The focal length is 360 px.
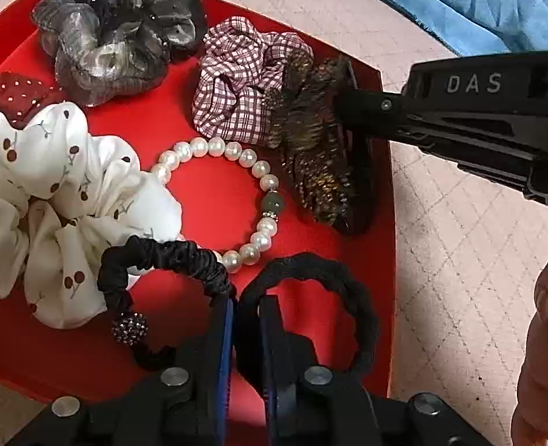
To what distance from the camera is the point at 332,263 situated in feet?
0.43

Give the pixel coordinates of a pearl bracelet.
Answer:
(250, 175)

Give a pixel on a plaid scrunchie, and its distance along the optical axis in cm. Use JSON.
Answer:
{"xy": [238, 88], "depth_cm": 17.2}

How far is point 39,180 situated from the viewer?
91 millimetres

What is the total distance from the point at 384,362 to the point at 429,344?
73 millimetres

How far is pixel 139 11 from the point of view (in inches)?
5.97

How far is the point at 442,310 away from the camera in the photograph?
199mm

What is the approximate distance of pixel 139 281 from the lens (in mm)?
134

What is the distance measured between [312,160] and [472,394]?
175 mm

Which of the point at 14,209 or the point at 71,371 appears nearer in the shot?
the point at 14,209

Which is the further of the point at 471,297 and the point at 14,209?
the point at 471,297

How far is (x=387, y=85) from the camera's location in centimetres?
28.5

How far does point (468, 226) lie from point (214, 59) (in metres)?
0.22

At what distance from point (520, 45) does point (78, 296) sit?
0.65m

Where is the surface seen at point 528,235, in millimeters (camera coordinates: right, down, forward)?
(255, 14, 287)

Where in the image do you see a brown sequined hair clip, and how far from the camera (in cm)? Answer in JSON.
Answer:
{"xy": [313, 152], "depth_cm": 16.3}

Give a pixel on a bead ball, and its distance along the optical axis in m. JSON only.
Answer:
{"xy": [130, 328], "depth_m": 0.111}

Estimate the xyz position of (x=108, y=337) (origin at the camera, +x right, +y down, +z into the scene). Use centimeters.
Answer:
(-6.2, 4.4, 11.9)

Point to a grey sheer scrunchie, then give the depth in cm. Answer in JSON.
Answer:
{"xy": [118, 25], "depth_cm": 14.7}

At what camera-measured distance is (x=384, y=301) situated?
144 mm

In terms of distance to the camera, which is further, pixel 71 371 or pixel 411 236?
pixel 411 236

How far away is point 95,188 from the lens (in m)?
0.11

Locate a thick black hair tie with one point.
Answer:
(325, 307)
